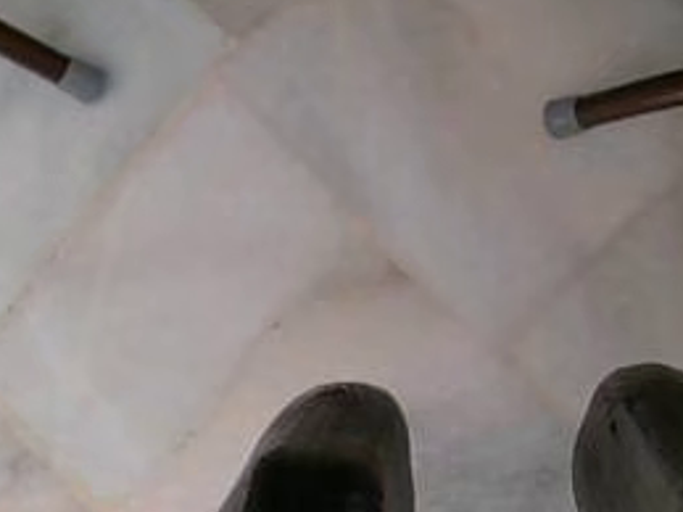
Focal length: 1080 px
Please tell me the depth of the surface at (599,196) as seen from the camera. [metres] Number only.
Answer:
0.713
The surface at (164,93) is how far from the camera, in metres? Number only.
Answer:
0.757
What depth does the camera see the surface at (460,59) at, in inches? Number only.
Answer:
29.3
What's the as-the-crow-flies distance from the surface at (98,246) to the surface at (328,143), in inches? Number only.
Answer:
6.6
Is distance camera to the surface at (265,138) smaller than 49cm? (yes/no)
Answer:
no
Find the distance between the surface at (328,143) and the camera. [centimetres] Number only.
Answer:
73.8
